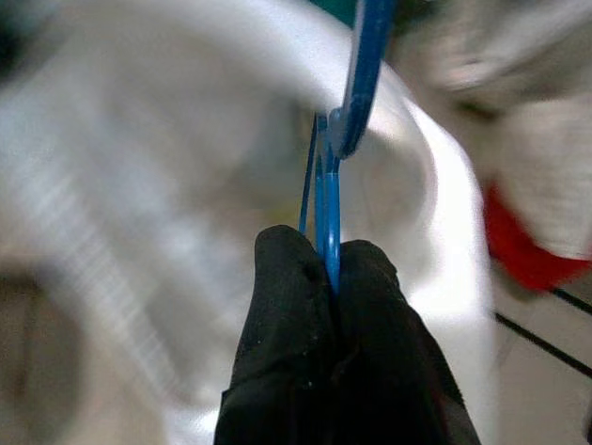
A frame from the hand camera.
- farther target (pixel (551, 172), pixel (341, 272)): Pixel (551, 172).
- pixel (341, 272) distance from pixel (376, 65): 38 millimeters.
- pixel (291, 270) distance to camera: 72 millimeters.
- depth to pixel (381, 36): 58 millimeters.
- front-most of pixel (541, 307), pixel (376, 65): Pixel (376, 65).
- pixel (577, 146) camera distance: 401 millimeters.
